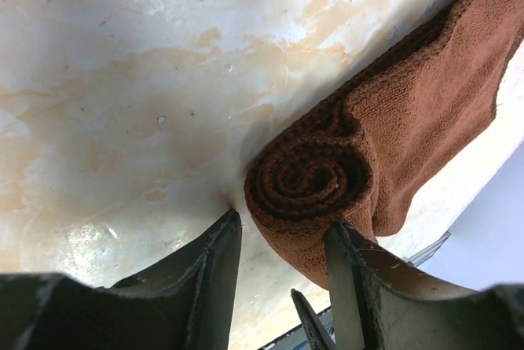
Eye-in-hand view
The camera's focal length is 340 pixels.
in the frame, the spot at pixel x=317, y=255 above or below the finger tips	below
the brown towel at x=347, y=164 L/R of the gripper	right
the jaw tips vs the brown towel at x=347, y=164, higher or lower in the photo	lower
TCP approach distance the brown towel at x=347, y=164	1.3 centimetres
